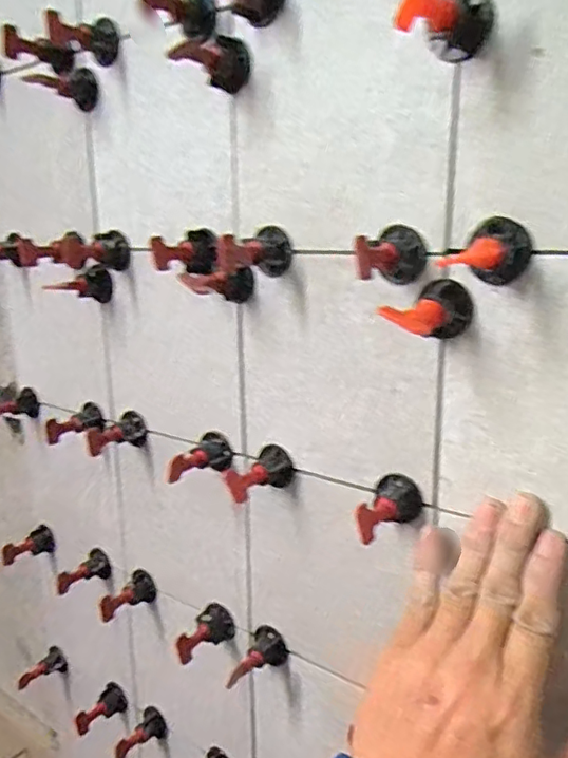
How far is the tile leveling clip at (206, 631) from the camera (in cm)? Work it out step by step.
Edges: (175, 647), (232, 616)
Real size: about 5.2 cm
Size in the image = sqrt((232 - 175)^2 + (647 - 616)^2) = 65 px
Focal length: about 600 px
Distance from the camera = focal length * real size / size in the image = 600 * 5.2 / 65 = 48.0 cm
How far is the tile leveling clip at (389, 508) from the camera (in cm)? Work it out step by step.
Edges: (355, 525), (421, 491)
Real size: about 4.3 cm
Size in the image = sqrt((421 - 355)^2 + (525 - 491)^2) = 74 px
Distance from the camera = focal length * real size / size in the image = 600 * 4.3 / 74 = 34.9 cm
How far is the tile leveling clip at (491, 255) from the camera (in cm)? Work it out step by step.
Edges: (438, 264), (532, 241)
Real size: about 4.6 cm
Size in the image = sqrt((532 - 438)^2 + (264 - 241)^2) = 97 px
Distance from the camera = focal length * real size / size in the image = 600 * 4.6 / 97 = 28.5 cm
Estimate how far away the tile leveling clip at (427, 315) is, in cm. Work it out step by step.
Edges: (377, 309), (474, 309)
Real size: about 5.0 cm
Size in the image = 474 - 377 = 97 px
Distance from the camera = focal length * real size / size in the image = 600 * 5.0 / 97 = 30.9 cm
